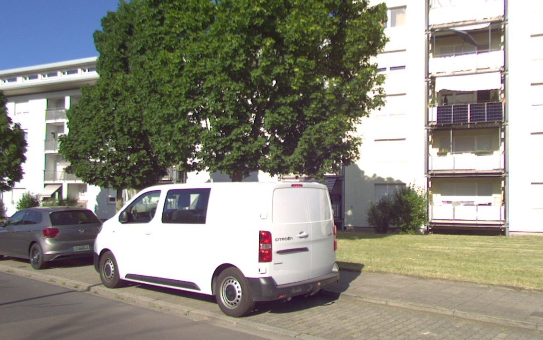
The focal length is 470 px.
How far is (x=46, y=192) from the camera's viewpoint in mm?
43188

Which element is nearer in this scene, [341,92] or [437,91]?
[341,92]

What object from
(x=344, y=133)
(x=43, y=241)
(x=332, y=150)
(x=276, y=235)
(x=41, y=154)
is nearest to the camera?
(x=276, y=235)

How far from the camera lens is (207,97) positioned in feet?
44.8

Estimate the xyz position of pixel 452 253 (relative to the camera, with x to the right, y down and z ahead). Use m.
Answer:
(5.25, 2.33, 13.30)

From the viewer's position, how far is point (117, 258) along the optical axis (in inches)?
324

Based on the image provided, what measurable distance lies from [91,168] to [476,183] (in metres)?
21.4

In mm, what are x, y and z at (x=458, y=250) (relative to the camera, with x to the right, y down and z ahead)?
(5632, 2361, 13852)

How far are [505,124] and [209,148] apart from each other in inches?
731

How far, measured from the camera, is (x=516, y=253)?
1318 cm

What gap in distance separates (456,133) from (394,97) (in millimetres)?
4428

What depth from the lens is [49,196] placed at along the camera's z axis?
4223cm

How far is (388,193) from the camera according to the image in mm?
29413

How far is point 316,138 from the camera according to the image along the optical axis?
13.7 meters

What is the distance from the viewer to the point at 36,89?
4352cm

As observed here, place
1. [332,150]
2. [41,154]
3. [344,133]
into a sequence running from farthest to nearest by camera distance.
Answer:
[41,154], [332,150], [344,133]

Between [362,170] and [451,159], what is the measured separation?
5770 mm

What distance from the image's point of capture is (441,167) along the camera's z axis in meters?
26.4

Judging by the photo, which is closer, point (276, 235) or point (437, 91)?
point (276, 235)

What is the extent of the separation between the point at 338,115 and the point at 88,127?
1387cm

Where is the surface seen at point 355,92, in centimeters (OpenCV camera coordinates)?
(271, -241, 1507)

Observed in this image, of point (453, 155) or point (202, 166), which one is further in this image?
point (453, 155)

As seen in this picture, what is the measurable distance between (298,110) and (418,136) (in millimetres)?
16629
